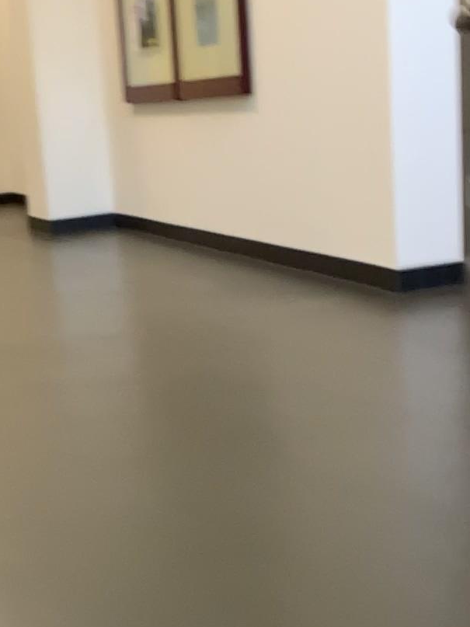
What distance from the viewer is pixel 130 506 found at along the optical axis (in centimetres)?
268

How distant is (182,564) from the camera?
232 cm

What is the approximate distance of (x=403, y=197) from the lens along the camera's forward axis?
488 centimetres

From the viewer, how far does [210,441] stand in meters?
3.11

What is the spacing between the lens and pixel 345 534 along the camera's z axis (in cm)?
242

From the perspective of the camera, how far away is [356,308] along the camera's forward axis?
4.65 meters

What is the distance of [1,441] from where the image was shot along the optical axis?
10.6ft

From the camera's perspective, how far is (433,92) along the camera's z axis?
15.8 feet
